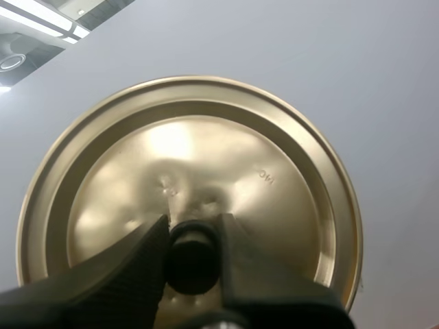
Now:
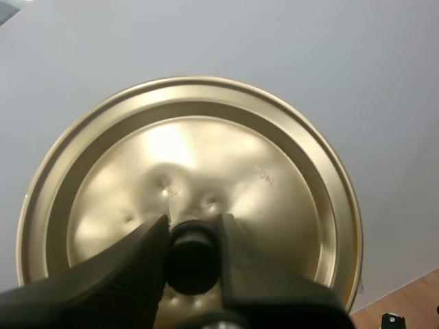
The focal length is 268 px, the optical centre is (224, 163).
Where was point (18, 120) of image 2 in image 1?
[41, 151]
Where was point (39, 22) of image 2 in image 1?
[70, 64]
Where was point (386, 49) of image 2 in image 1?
[391, 93]
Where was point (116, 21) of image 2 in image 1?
[139, 64]
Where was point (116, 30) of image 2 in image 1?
[138, 71]
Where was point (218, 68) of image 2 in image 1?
hidden
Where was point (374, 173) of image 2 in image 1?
[383, 211]
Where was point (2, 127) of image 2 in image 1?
[25, 157]
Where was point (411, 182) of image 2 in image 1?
[421, 222]
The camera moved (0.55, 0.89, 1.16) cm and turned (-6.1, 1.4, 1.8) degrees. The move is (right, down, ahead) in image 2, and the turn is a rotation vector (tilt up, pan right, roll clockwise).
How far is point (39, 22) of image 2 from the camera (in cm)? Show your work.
Match in image 1: (70, 64)
Lens distortion: small
Corrected for the turn = (70, 64) rotated by (6.1, -1.4, -1.8) degrees = (50, 34)
Parallax in y = 34 - 22 = 12 px
Pixels from centre = 34 - 163 = -129 px
Depth = (focal length * move down - pixels from centre * move ahead) / parallax = (268 * 0.89 - (-129) * 1.16) / 12 = (238.52 - (-149.64)) / 12 = 388.16 / 12 = 32.3 cm
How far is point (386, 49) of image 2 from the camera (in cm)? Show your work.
Match in image 1: (391, 93)
Lens distortion: small
Corrected for the turn = (391, 93) rotated by (6.1, -1.4, -1.8) degrees = (385, 58)
Parallax in y = 58 - 49 = 9 px, too small to triangulate
Estimated depth ~ 38.8 cm
